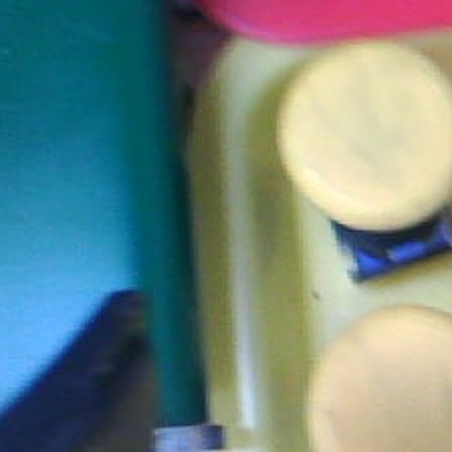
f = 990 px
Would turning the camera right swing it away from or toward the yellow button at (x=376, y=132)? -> toward
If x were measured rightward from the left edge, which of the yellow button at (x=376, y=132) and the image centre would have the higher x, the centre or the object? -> the object
